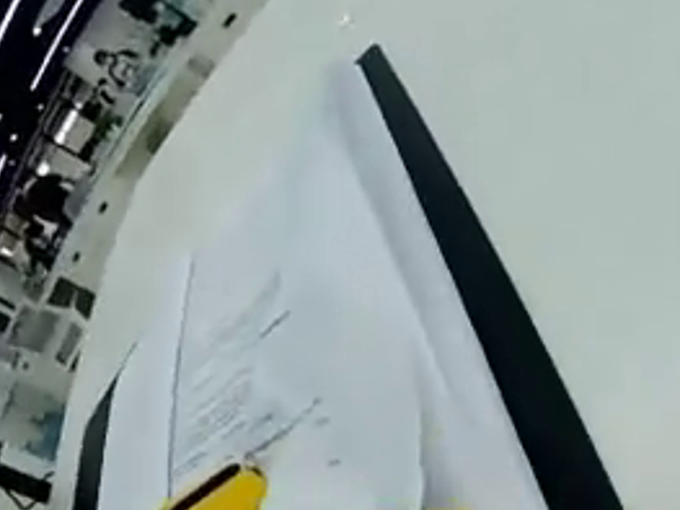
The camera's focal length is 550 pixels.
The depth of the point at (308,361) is 8 in.
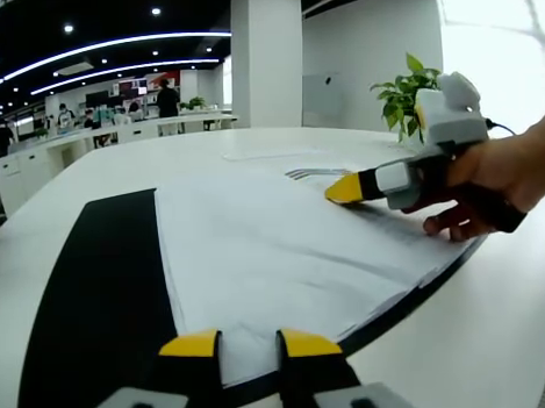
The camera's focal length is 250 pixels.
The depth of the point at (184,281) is 6 in.
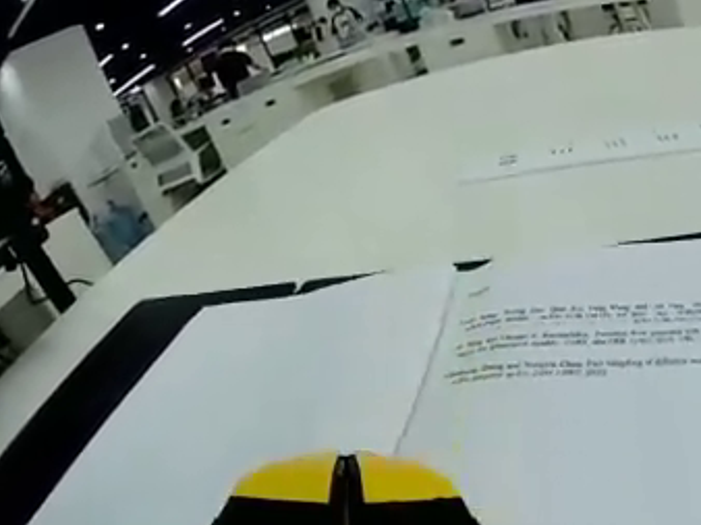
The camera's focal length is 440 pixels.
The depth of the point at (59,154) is 146 in.
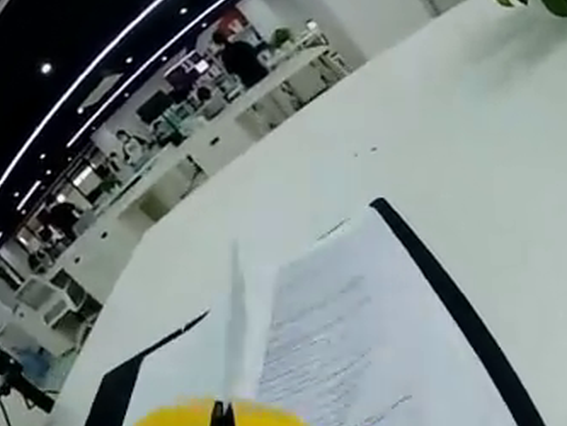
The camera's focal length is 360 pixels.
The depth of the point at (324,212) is 18 in.
